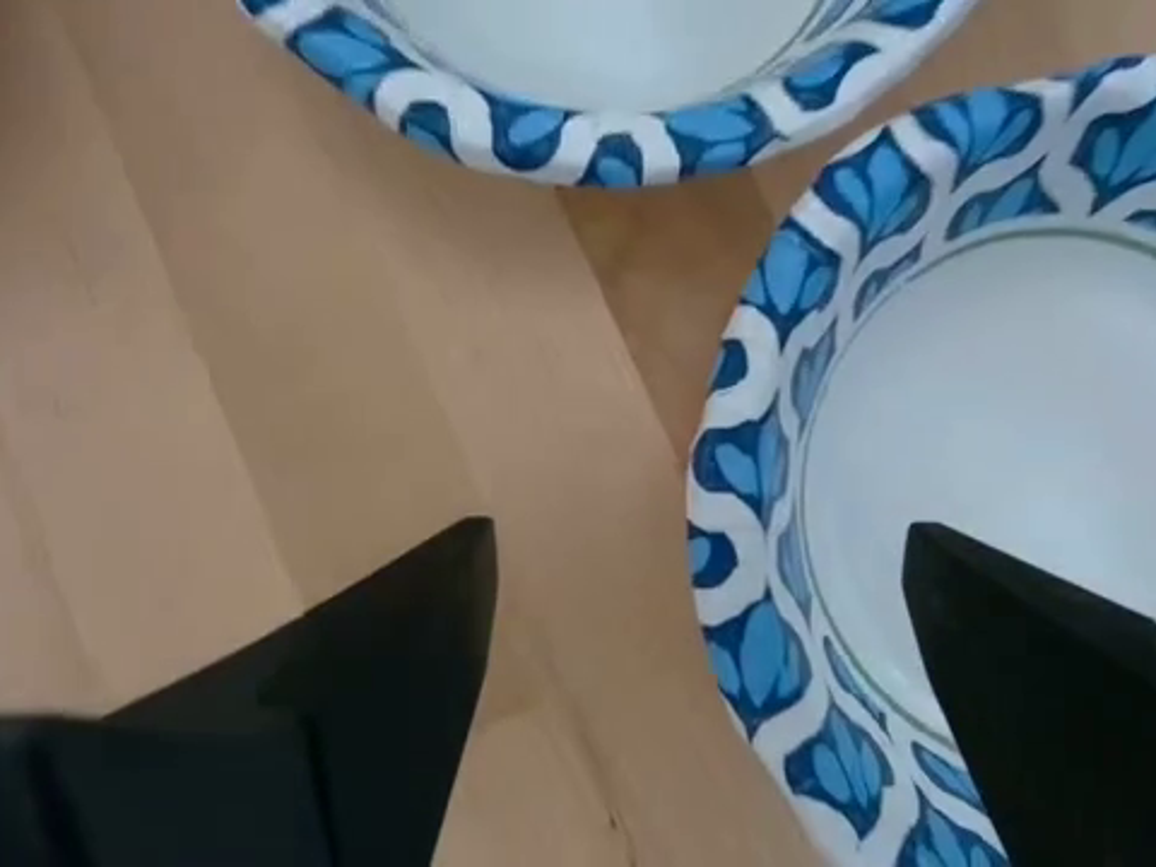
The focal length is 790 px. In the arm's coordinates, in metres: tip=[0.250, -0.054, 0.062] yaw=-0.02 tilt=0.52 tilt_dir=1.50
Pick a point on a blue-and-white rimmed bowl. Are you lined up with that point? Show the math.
Blue-and-white rimmed bowl: at (1065, 348)
Where the gripper would land: (694, 566)
Error right in the image ~ 0.096 m
Error up in the image ~ 0.053 m
Image right, in the arm's axes = (cos(yaw), sin(yaw)) = (cos(-0.02), sin(-0.02)) = (1.000, -0.020)
Image up, in the arm's axes = (-sin(yaw), cos(yaw)) = (0.020, 1.000)
Move = error right * image right + error up * image up = 0.096 * (1.000, -0.020) + 0.053 * (0.020, 1.000) = (0.097, 0.051) m
New position = tip + move = (0.250, -0.054) + (0.097, 0.051) = (0.347, -0.003) m
Distance to move = sqrt(0.097**2 + 0.051**2) = 0.110 m
Lined up (within 0.02 m)? 0.110 >= 0.02, so no
